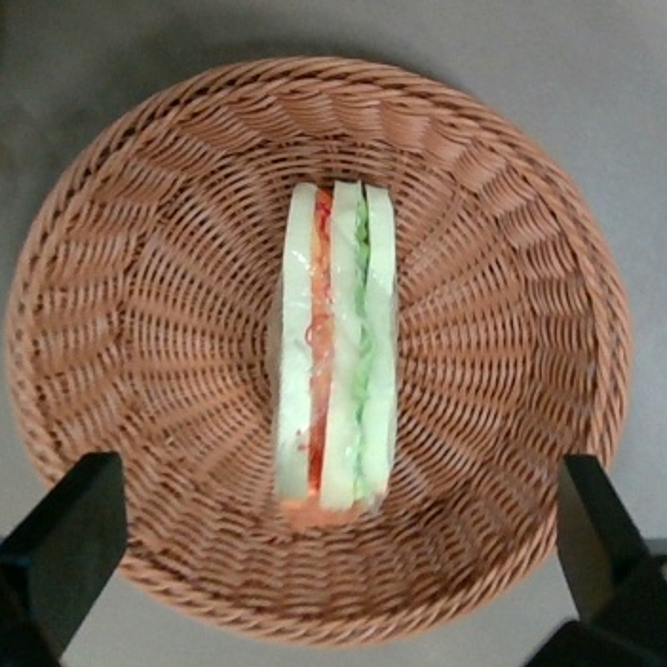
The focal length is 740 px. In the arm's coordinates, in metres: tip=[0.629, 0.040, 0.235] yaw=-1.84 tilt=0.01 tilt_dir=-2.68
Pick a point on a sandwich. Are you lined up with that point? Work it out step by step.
Sandwich: pixel (337, 350)
Going straight down, the gripper lands at: (370, 284)
Gap right in the picture ≈ -0.013 m
Gap up in the picture ≈ -0.021 m
Picture right, in the arm's axes = (cos(yaw), sin(yaw)) = (cos(-1.84), sin(-1.84)) = (-0.266, -0.964)
Picture up, in the arm's axes = (-sin(yaw), cos(yaw)) = (0.964, -0.266)
Move = gap right * picture right + gap up * picture up = -0.013 * (-0.266, -0.964) + (-0.021) * (0.964, -0.266) = (-0.017, 0.018) m
New position = tip + move = (0.629, 0.040) + (-0.017, 0.018) = (0.612, 0.058) m
Length of the move = sqrt((-0.017)^2 + 0.018^2) = 0.025 m
Lined up (within 0.02 m)? 0.025 >= 0.02, so no
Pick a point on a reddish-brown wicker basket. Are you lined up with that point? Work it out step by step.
Reddish-brown wicker basket: pixel (152, 278)
Going straight down, the gripper lands at: (370, 284)
Gap right in the picture ≈ -0.114 m
Gap up in the picture ≈ -0.010 m
Picture right, in the arm's axes = (cos(yaw), sin(yaw)) = (cos(-1.84), sin(-1.84)) = (-0.266, -0.964)
Picture up, in the arm's axes = (-sin(yaw), cos(yaw)) = (0.964, -0.266)
Move = gap right * picture right + gap up * picture up = -0.114 * (-0.266, -0.964) + (-0.010) * (0.964, -0.266) = (0.021, 0.113) m
New position = tip + move = (0.629, 0.040) + (0.021, 0.113) = (0.650, 0.153) m
Length of the move = sqrt(0.021^2 + 0.113^2) = 0.115 m
Lined up (within 0.02 m)? 0.115 >= 0.02, so no
